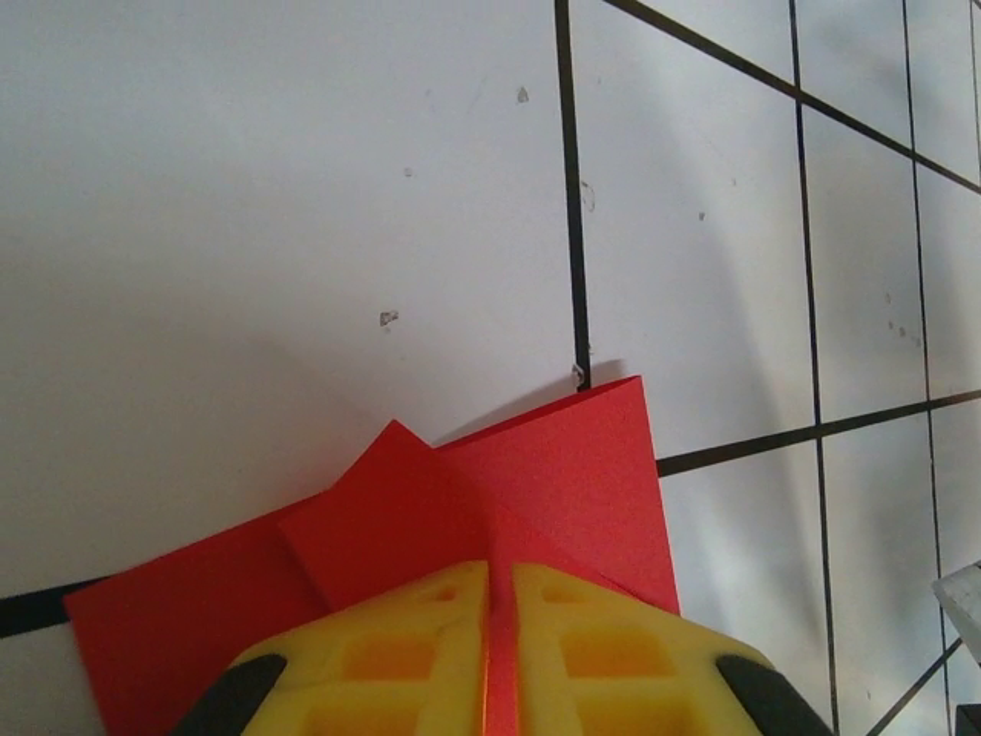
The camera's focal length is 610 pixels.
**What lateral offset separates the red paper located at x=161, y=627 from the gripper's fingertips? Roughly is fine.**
4 cm left

